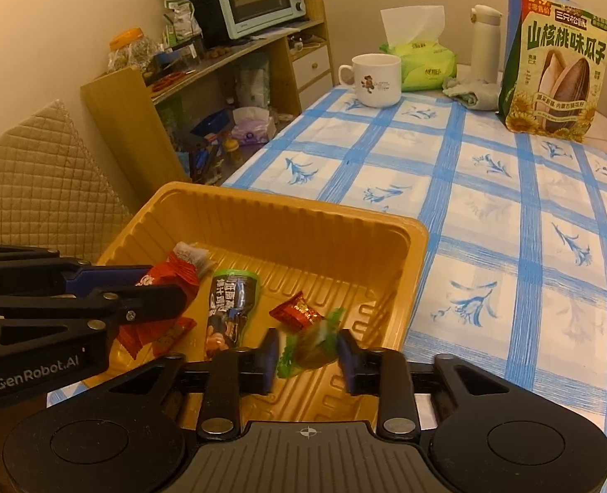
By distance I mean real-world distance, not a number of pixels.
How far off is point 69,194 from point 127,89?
31.9 centimetres

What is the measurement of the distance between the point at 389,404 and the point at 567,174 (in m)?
0.465

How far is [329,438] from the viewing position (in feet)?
0.171

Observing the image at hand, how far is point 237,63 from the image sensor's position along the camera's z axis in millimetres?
1068

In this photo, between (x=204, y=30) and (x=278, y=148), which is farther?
(x=204, y=30)

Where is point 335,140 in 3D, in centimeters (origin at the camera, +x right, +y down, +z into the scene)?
(4.5, -15.4, 42.9)

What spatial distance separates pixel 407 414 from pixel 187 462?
4.7cm

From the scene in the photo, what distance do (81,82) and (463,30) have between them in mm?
1308

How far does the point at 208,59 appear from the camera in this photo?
78.1 centimetres

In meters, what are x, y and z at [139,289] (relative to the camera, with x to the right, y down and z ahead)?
(-0.076, 0.019, 0.128)

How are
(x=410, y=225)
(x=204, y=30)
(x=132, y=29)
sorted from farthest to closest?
(x=204, y=30) → (x=132, y=29) → (x=410, y=225)

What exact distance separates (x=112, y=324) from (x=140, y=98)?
0.715 meters

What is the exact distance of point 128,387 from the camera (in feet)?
0.223

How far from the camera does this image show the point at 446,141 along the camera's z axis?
1.283 ft

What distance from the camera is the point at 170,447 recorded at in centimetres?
4.6

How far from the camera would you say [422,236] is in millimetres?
205

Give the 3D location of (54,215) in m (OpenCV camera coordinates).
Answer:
(-0.666, -0.092, 0.632)

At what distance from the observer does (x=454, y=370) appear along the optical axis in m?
0.075

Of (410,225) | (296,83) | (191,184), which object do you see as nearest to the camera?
(410,225)

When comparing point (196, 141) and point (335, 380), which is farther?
point (196, 141)

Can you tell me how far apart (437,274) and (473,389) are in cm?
20.4

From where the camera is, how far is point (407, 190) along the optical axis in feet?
1.105

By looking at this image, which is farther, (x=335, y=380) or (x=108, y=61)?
(x=108, y=61)
